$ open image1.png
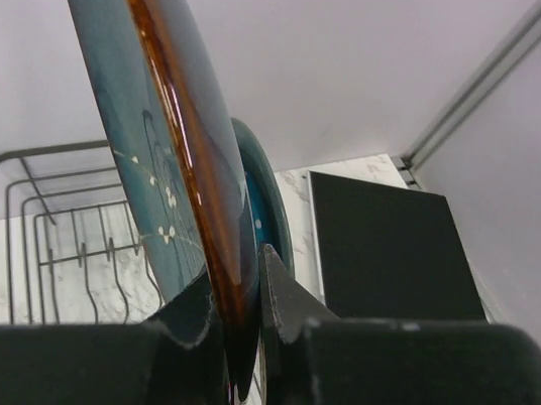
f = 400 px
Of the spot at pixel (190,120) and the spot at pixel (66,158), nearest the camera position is the spot at pixel (190,120).
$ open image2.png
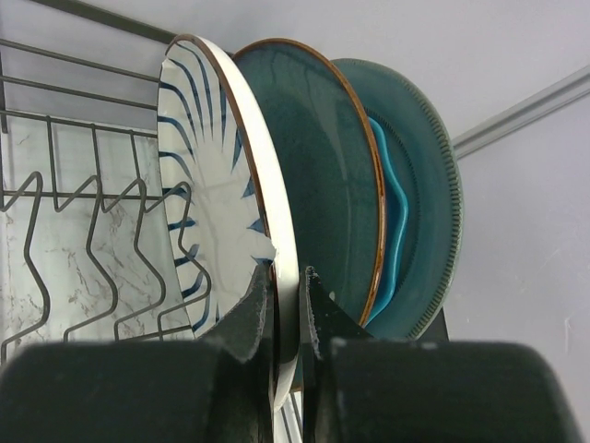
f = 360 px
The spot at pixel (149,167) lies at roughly 332 millimeters from the camera.
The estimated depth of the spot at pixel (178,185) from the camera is 261 millimeters.
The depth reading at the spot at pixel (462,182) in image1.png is 635 millimeters.
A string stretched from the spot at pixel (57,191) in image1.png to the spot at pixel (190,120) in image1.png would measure 420 millimeters.
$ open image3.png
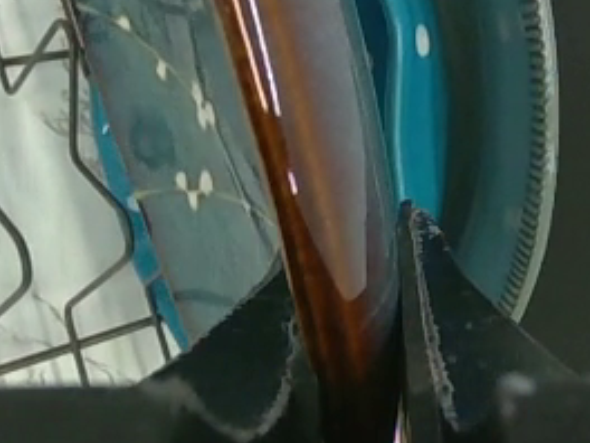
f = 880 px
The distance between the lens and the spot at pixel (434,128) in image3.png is 203 millimeters.
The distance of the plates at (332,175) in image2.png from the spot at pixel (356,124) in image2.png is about 27 millimeters.
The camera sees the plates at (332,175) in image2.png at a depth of 178 millimeters.
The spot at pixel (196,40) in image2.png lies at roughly 159 millimeters from the camera.
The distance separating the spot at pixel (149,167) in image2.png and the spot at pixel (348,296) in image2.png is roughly 241 millimeters.
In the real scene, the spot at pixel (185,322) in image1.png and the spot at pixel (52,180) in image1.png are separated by 415 millimeters, point to point.
